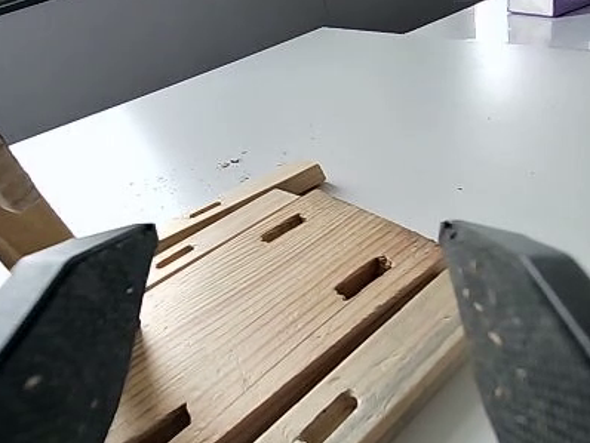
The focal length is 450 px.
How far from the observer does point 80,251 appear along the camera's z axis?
80mm

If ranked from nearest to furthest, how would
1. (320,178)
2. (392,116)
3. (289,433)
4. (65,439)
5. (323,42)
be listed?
(65,439), (289,433), (320,178), (392,116), (323,42)

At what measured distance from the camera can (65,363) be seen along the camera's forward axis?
0.238ft

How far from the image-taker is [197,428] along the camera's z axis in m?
0.208

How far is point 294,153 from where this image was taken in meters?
0.481

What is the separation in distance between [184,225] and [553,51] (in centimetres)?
46.7

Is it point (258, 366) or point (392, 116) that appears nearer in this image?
point (258, 366)

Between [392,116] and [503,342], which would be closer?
[503,342]

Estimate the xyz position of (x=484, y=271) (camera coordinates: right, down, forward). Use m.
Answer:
(0.035, 0.009, 0.081)

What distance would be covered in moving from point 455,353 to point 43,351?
18.7 cm

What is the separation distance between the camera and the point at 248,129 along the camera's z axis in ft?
1.897

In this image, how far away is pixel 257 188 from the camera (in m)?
0.393

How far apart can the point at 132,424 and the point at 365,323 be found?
0.398ft

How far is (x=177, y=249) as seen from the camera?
1.127 feet

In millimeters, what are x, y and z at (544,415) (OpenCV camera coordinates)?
(36, 28, 65)

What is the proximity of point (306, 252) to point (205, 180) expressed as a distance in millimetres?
233

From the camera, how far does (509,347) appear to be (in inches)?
2.88

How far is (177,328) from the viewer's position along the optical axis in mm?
269

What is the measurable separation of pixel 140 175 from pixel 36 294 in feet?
1.651

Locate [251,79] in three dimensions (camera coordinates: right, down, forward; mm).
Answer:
(-75, -244, 767)

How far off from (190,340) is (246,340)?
0.035 meters

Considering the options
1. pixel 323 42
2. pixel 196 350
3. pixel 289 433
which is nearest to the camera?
pixel 289 433

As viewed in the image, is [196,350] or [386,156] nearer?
[196,350]
